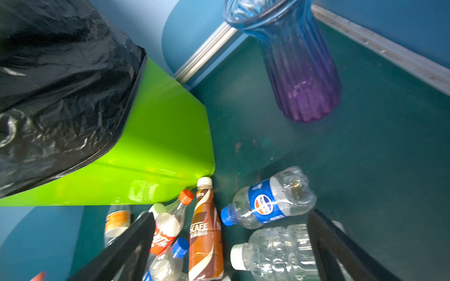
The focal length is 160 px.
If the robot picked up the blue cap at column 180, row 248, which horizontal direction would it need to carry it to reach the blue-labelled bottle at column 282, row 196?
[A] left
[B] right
B

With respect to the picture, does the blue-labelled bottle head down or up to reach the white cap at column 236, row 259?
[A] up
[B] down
B

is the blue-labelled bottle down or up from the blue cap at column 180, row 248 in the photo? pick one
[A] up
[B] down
A

